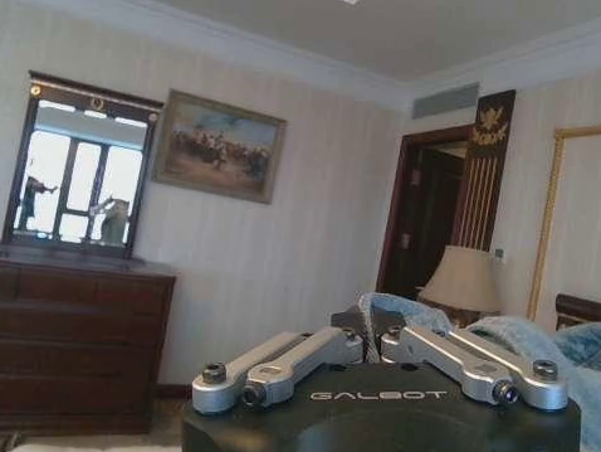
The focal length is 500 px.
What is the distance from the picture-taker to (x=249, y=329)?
11.654 feet

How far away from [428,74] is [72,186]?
8.135ft

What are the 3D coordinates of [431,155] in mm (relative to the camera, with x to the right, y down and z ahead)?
(1021, -547, 3764)

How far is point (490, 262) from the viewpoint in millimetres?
2564

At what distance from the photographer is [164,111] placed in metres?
3.225

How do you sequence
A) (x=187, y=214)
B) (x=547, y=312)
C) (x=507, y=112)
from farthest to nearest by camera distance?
(x=187, y=214) > (x=507, y=112) > (x=547, y=312)

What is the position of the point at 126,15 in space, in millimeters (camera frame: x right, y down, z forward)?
(-1080, -1311, 3111)

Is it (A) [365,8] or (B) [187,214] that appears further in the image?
(B) [187,214]

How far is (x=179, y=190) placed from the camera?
3.312 meters

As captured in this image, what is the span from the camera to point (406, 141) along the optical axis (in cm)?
374.6

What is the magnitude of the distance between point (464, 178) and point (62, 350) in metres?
2.472

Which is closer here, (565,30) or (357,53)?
(565,30)

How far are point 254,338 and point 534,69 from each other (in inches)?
97.95

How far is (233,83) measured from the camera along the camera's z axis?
337.6cm

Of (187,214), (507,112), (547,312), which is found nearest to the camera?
(547,312)

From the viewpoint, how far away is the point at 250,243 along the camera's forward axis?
350.8 cm

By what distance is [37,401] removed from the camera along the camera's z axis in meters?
2.675

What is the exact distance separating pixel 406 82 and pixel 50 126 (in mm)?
2469

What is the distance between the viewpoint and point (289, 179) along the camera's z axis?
357.1cm

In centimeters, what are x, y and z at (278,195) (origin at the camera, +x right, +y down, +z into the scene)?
(-14.9, -21.8, 355.0)

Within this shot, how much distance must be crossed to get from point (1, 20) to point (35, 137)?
681mm

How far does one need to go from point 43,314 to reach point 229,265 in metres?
1.181

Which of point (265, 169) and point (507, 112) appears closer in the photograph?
point (507, 112)
